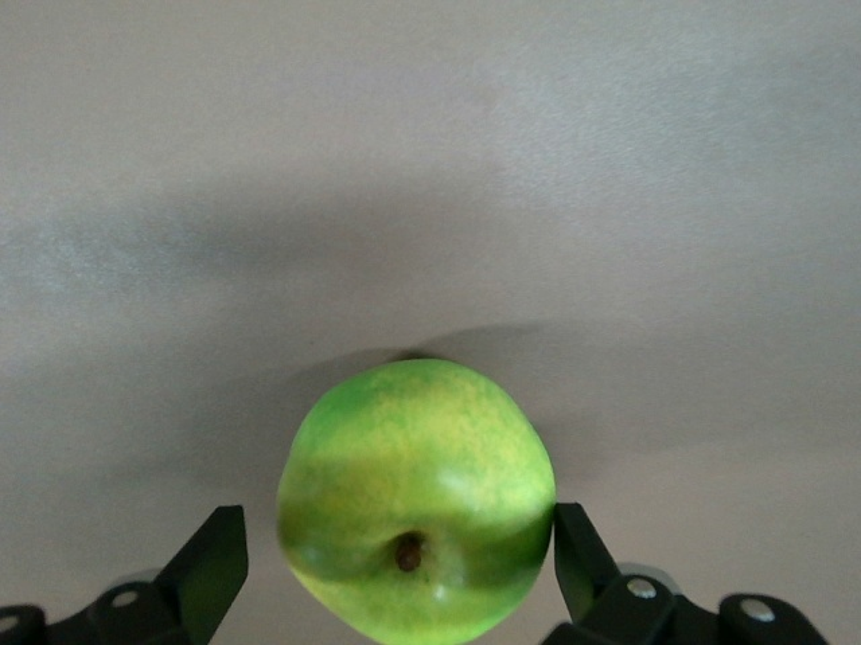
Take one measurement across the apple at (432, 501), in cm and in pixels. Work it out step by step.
Actual span ≈ 7.8 cm
Edge pixels: (277, 501), (554, 501)
Span in the image = 554 − 277 = 277 px
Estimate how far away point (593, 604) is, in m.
0.10
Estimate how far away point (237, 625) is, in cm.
22.2
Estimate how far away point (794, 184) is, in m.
0.18
